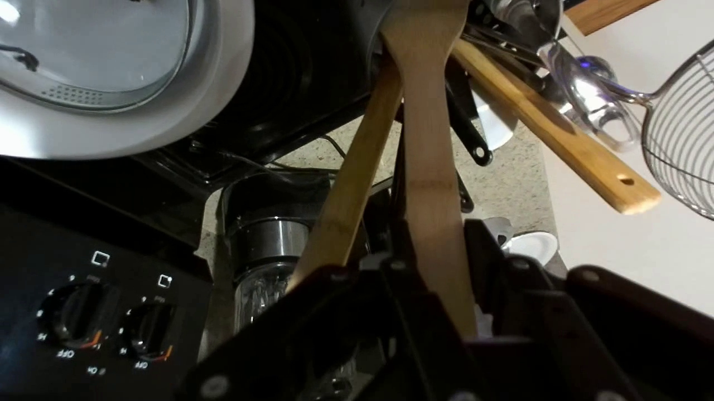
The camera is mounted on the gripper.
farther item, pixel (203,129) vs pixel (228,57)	pixel (203,129)
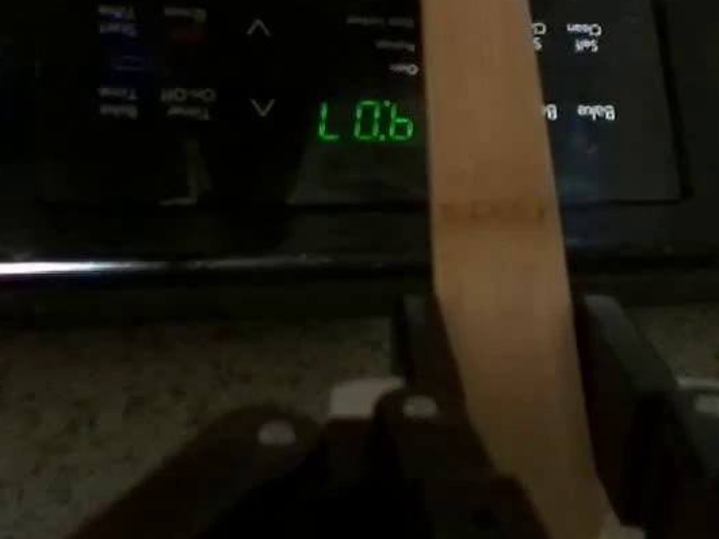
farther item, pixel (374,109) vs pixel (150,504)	pixel (374,109)
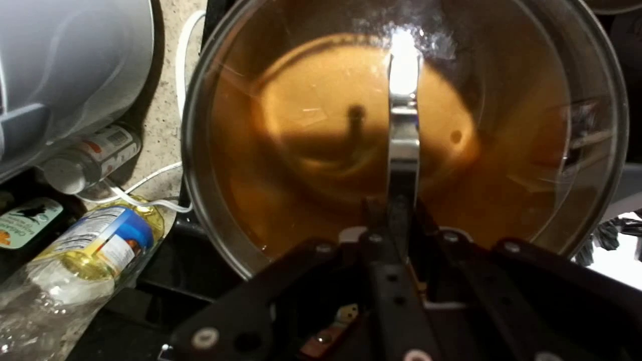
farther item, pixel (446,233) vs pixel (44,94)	pixel (44,94)
